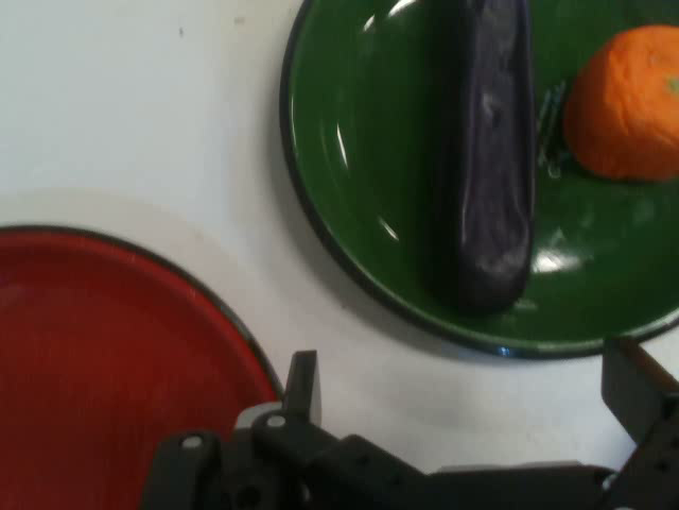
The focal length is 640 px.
What distance separates the orange at pixel (626, 101) from the camera? Roughly is fine.
Answer: 263 mm.
How far back from the lens is the eggplant at pixel (488, 159)? Roughly is fine.
Answer: 267 mm.
How far is the green plate at pixel (350, 159) from where the picture was taken? Roughly is fine.
Answer: 301 mm.
How far away from the viewer does the bare red plate at pixel (107, 362) sit? Roughly is fine.
Answer: 288 mm.
